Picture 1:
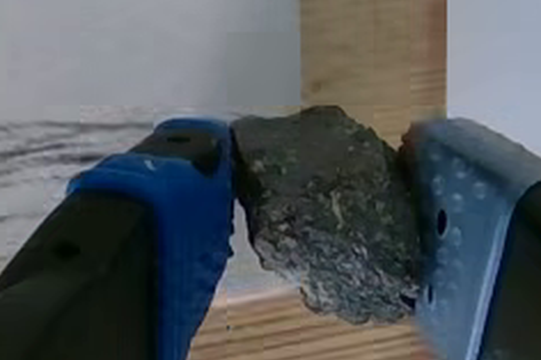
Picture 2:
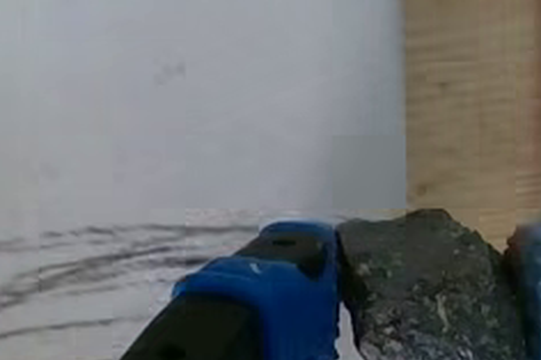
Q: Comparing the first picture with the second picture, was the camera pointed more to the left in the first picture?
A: no
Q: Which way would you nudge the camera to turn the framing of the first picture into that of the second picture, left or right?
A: left
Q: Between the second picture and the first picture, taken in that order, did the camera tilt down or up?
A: down
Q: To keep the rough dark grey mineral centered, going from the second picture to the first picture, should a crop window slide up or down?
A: up
